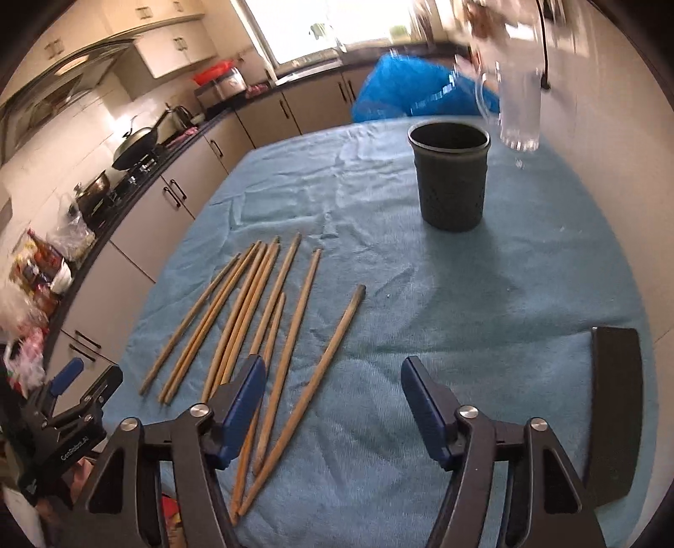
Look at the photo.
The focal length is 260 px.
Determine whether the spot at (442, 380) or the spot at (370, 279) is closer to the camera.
the spot at (442, 380)
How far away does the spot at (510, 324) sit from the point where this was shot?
184mm
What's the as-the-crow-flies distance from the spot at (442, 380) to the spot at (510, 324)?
80mm
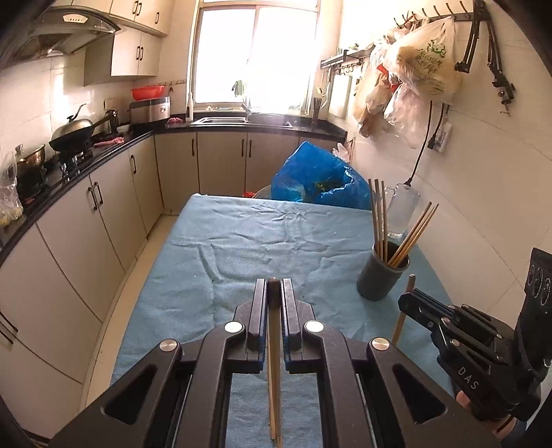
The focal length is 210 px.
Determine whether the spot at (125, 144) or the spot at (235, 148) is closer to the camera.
the spot at (125, 144)
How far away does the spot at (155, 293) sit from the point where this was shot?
336mm
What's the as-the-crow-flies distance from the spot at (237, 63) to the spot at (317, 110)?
908mm
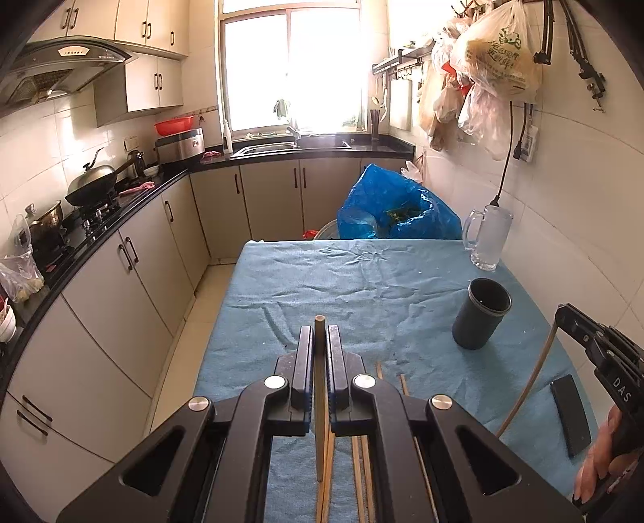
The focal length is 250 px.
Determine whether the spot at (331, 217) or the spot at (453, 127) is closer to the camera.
the spot at (453, 127)
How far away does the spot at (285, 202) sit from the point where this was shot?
1543mm
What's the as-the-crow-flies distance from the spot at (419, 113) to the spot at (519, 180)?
692mm
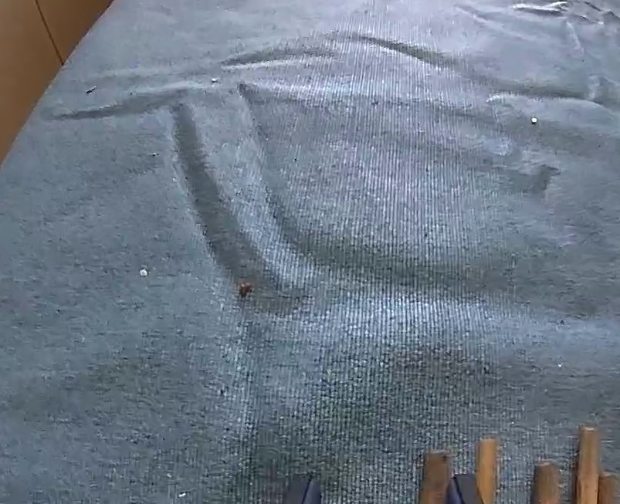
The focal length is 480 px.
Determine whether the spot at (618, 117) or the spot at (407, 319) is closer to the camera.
the spot at (407, 319)
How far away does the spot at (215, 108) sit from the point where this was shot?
199mm
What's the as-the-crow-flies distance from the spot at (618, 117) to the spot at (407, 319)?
168mm
